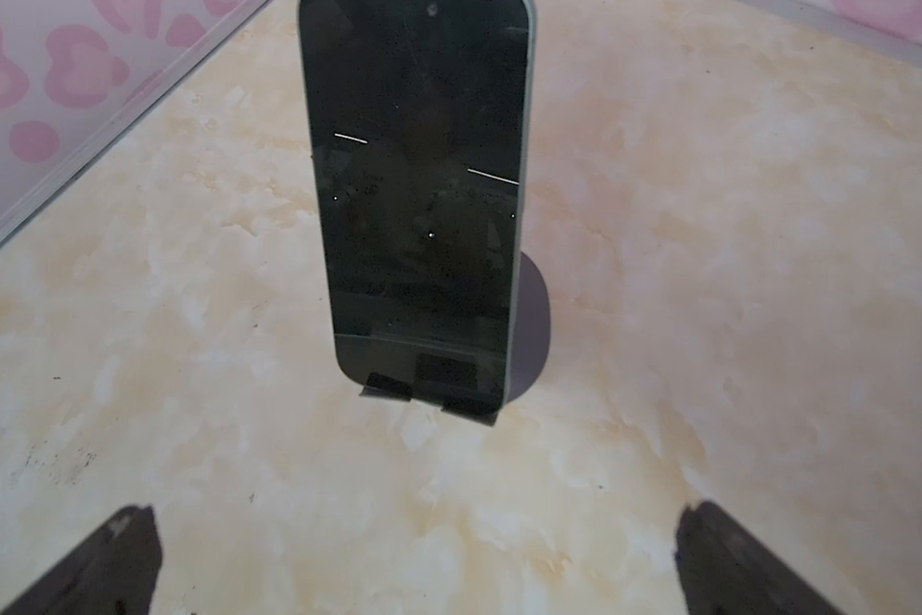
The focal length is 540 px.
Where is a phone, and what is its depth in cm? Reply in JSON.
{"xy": [414, 45], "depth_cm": 15.3}
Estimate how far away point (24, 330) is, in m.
0.326
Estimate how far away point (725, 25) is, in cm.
31.5
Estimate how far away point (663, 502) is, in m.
0.217
